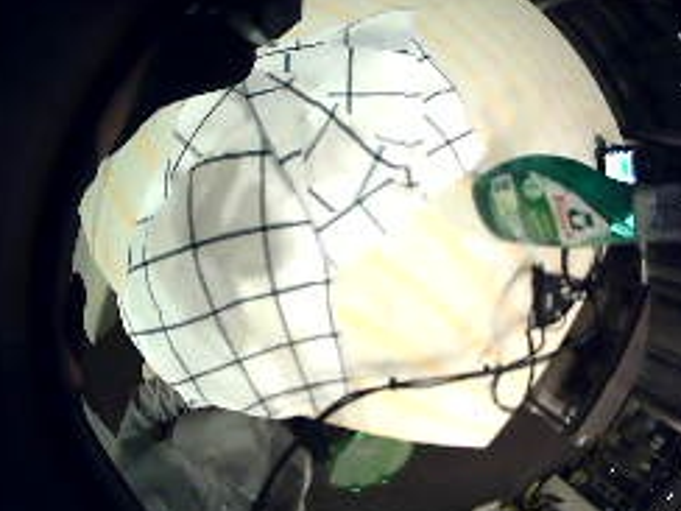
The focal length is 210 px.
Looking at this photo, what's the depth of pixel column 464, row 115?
19.9 cm
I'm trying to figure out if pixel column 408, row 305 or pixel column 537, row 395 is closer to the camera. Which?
pixel column 408, row 305
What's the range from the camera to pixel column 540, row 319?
21.9 cm
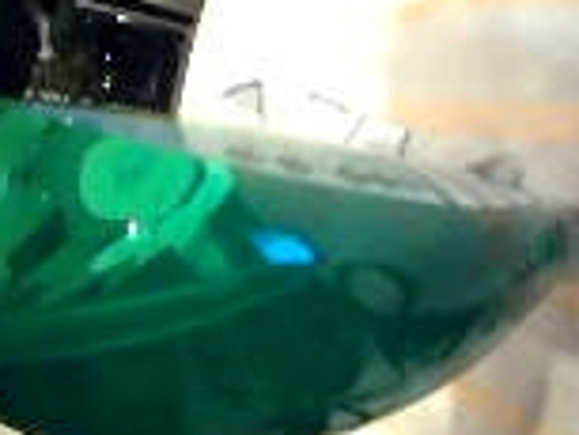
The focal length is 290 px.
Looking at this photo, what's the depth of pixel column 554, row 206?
8.7 cm
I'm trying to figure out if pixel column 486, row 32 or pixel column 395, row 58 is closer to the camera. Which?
pixel column 486, row 32
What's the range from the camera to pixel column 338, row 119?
19.3 cm
